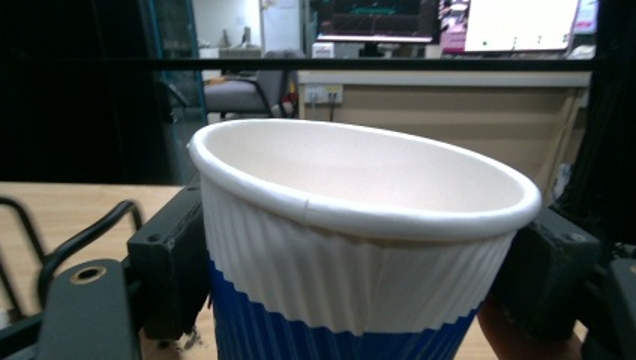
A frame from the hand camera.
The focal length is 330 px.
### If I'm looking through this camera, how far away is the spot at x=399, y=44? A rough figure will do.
169 centimetres

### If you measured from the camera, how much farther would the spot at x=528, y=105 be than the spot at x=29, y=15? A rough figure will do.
40 centimetres

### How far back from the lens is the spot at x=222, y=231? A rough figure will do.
6 centimetres

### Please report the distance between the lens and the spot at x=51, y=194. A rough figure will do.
48 centimetres

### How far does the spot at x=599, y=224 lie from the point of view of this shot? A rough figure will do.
113 centimetres

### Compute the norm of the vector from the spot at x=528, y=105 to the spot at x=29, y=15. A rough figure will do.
191 centimetres

